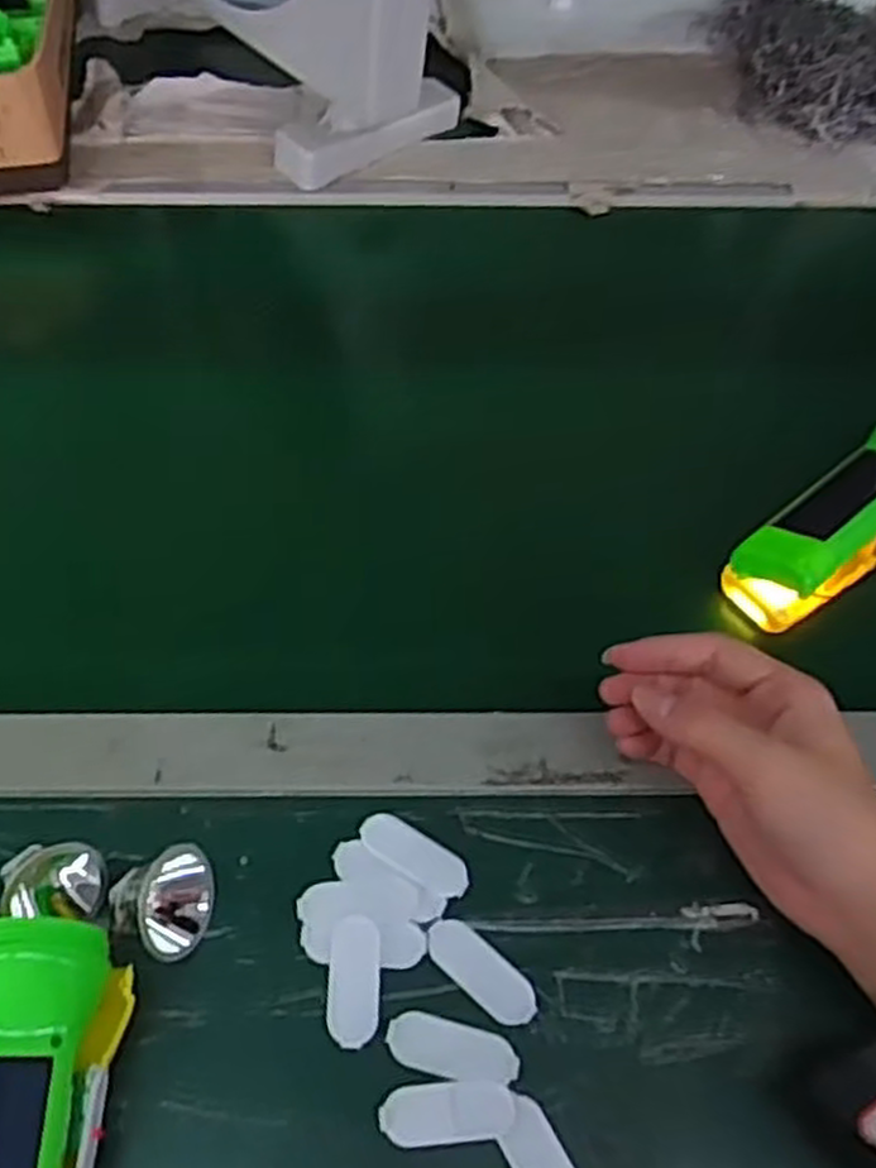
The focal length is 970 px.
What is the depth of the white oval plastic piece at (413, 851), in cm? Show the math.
Edges: (363, 823), (467, 890)
True size ~ 5.3 cm
Size in pixels = sqrt((467 - 363)**2 + (890 - 823)**2) = 124 px
Depth = focal length * true size / size in pixels = 970 * 5.3 / 124 = 41.5 cm
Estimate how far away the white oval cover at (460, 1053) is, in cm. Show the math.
Edges: (386, 1033), (519, 1070)
True size ~ 5.4 cm
Size in pixels = sqrt((519 - 386)**2 + (1070 - 1033)**2) = 138 px
Depth = focal length * true size / size in pixels = 970 * 5.4 / 138 = 38.0 cm
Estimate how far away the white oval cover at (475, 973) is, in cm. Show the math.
Edges: (431, 924), (532, 1021)
True size ~ 5.7 cm
Size in pixels = sqrt((532 - 431)**2 + (1021 - 924)**2) = 140 px
Depth = focal length * true size / size in pixels = 970 * 5.7 / 140 = 39.5 cm
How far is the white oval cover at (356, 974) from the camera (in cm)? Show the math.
Edges: (355, 915), (351, 1050)
True size ~ 5.5 cm
Size in pixels = sqrt((355 - 351)**2 + (1050 - 915)**2) = 135 px
Depth = focal length * true size / size in pixels = 970 * 5.5 / 135 = 39.5 cm
